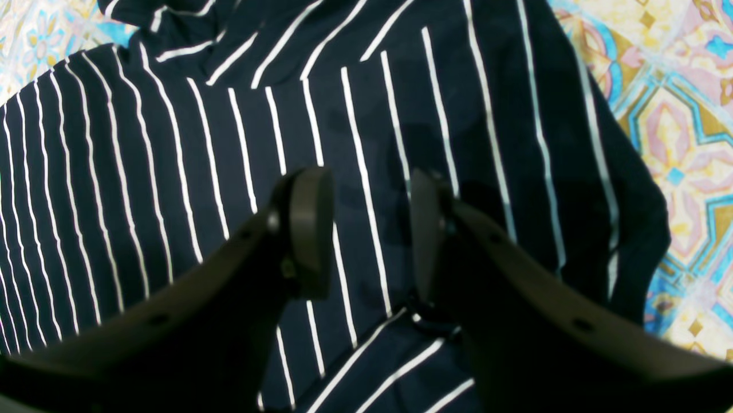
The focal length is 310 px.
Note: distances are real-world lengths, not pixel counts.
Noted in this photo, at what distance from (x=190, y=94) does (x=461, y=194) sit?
197mm

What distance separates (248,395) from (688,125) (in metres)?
0.229

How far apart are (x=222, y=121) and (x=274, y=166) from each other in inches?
1.96

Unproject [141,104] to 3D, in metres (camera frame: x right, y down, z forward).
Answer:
(-0.167, -0.076, 0.230)

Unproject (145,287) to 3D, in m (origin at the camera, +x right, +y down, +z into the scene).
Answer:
(-0.169, 0.060, 0.236)

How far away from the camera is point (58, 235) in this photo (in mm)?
254

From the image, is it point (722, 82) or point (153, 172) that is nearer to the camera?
point (722, 82)

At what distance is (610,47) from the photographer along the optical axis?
0.541 ft

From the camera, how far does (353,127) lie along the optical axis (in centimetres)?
19.5

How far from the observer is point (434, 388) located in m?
0.191

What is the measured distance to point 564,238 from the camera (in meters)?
0.172

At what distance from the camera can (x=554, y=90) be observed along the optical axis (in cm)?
17.0

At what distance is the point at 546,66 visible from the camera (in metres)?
0.170

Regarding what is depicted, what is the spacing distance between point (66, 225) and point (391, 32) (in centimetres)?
29.2

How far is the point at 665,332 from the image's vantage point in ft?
0.542

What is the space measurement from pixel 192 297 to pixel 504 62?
0.611 ft

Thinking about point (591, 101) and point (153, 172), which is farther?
point (153, 172)

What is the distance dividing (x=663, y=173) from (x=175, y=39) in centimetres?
31.2

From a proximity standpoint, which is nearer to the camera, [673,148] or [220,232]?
[673,148]

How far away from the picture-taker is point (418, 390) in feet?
0.635

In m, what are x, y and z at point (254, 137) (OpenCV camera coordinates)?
(-0.076, -0.047, 0.211)
